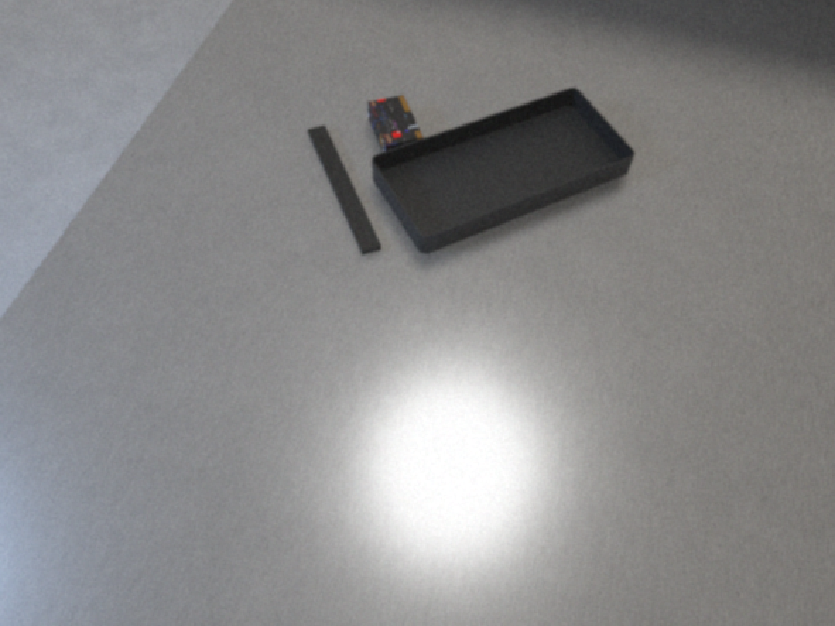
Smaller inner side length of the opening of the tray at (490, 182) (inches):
4.9
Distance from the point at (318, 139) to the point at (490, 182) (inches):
8.0
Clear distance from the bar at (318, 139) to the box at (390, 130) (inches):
1.9
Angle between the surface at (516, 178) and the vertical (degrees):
90
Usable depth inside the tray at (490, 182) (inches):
1.1
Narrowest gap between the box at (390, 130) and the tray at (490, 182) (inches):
0.2
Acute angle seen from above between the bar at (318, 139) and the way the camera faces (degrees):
24
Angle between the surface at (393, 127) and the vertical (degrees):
90
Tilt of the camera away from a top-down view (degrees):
33
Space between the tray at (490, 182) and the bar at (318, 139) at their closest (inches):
1.0
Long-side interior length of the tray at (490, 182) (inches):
10.7
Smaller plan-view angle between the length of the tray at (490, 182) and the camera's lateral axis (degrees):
28
